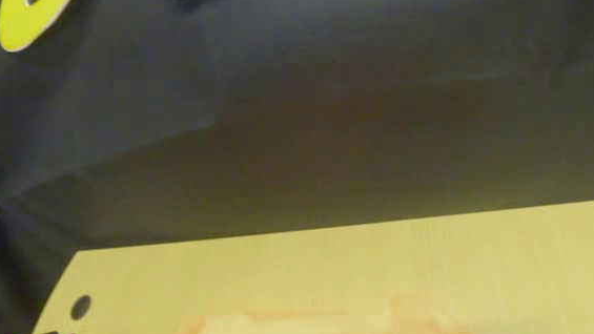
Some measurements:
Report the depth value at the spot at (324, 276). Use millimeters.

About 346 mm

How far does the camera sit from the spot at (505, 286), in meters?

About 0.258 m

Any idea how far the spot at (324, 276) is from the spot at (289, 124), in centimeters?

About 19.1 cm

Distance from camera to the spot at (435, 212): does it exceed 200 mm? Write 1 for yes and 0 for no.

1

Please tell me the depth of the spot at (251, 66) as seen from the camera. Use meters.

About 0.342 m

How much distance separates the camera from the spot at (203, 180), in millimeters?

About 431 mm

